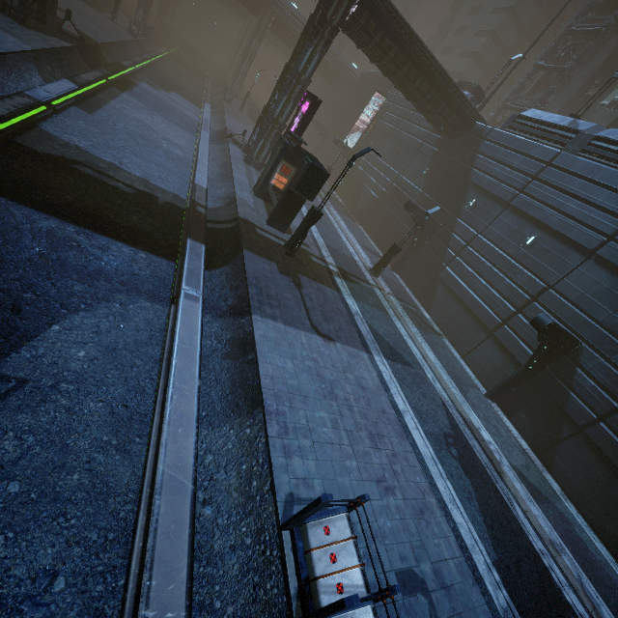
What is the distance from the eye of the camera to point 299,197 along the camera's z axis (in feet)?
50.0

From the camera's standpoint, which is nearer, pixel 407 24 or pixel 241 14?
pixel 407 24

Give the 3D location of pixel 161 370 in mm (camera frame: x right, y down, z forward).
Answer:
(-3468, 1444, 7277)

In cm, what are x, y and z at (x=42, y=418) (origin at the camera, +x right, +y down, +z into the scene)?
(-468, 192, 541)

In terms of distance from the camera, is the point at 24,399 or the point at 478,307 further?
the point at 478,307

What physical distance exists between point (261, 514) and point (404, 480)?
13.7 feet

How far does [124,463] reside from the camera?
5.64 metres

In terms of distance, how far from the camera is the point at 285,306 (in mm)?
10922

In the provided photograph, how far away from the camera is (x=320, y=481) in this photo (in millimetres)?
6512

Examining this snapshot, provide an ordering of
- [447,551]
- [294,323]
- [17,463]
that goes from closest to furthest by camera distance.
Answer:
[17,463] → [447,551] → [294,323]

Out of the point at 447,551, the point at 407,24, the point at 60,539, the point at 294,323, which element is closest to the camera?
the point at 60,539

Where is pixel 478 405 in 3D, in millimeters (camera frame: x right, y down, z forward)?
(8214, 4657, 14977)

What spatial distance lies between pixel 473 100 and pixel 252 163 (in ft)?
65.9

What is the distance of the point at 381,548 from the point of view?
6215 millimetres

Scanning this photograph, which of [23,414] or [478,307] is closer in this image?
[23,414]

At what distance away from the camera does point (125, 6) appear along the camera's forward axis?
51062 mm

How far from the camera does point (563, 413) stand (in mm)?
14344

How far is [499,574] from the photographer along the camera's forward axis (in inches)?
301

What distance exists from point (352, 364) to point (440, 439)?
393 centimetres

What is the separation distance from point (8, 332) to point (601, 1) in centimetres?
5510

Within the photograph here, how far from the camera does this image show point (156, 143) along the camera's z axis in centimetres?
1809

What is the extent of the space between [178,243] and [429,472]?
37.8 feet

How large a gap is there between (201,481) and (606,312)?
18098 mm
